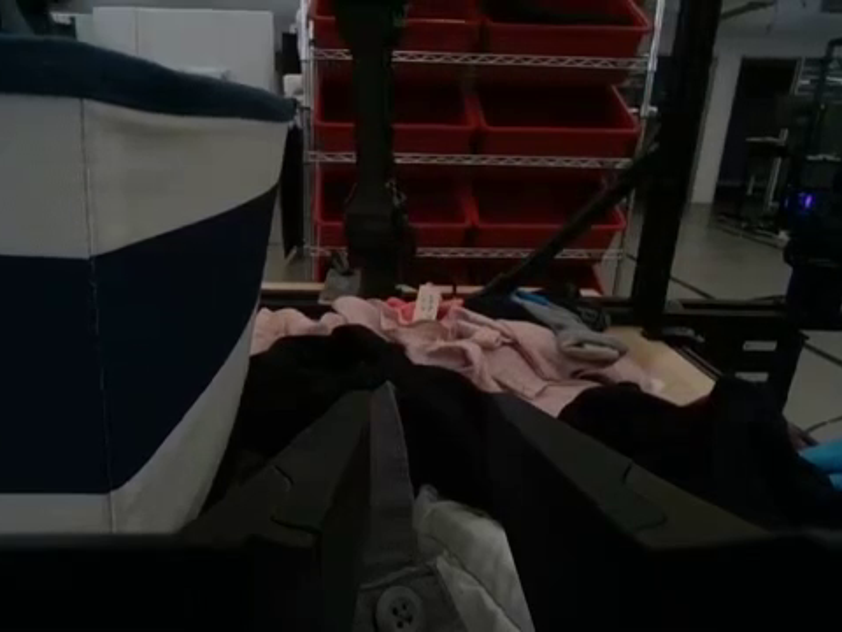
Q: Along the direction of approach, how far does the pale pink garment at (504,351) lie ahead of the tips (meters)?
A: 0.377 m
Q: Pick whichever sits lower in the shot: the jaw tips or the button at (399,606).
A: the button at (399,606)
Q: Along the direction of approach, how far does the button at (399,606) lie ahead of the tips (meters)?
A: 0.043 m
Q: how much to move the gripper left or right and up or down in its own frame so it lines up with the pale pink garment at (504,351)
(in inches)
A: 3.8 in to the right; 5.7 in down
